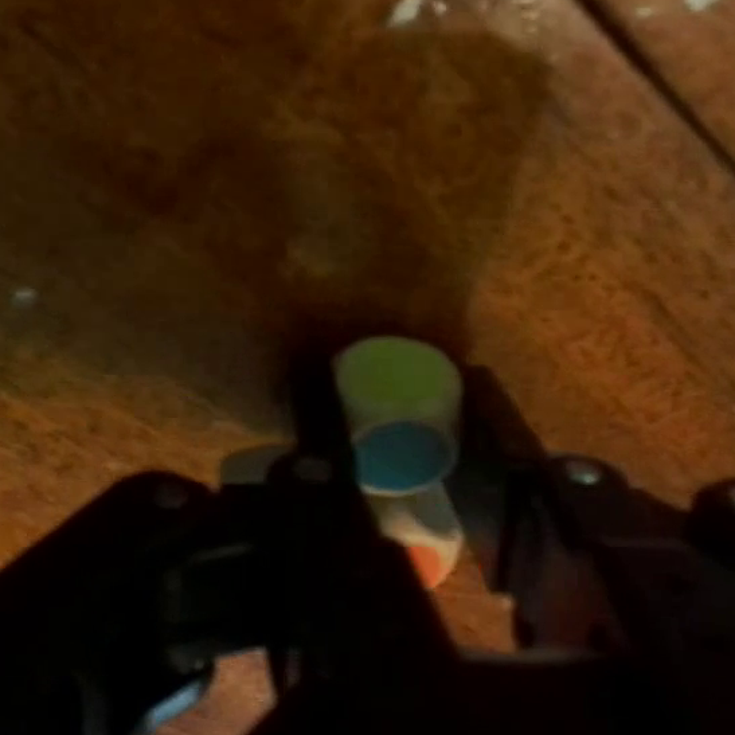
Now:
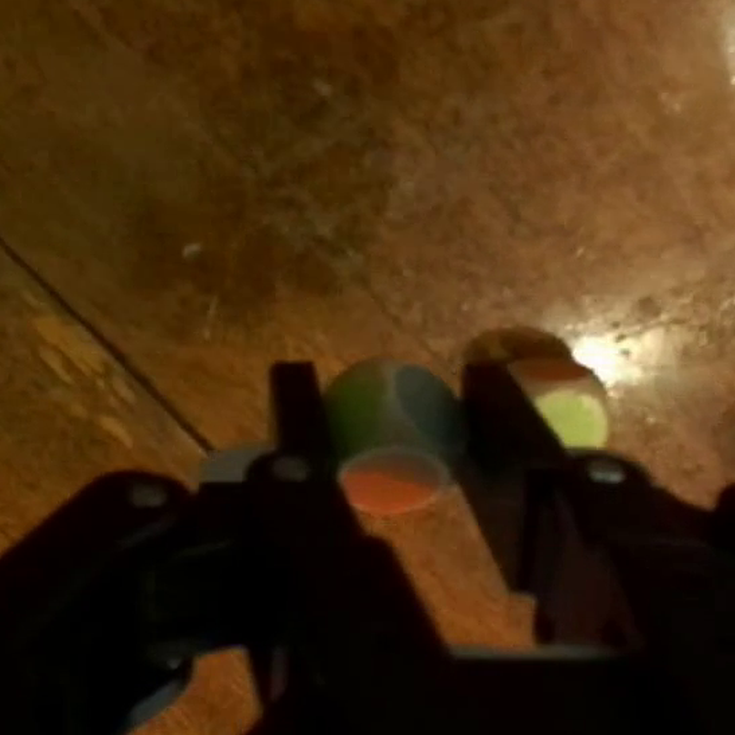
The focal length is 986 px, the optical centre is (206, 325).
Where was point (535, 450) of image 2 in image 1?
on the gripper
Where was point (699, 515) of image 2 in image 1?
on the gripper
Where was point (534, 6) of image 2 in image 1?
out of view
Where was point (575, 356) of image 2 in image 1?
out of view
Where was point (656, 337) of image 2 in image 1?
out of view
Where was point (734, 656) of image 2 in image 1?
on the gripper
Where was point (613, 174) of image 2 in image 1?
out of view
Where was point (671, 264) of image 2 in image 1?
out of view
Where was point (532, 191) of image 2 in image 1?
out of view
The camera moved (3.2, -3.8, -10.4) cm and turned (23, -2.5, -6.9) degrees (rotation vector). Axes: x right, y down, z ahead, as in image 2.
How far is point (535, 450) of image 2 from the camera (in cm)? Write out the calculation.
Match in image 1: it moves with the camera, so can't triangulate
Depth by eye ≈ 13.8 cm
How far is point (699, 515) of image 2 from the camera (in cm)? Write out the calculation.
Match in image 1: it moves with the camera, so can't triangulate
Depth by eye ≈ 12.5 cm
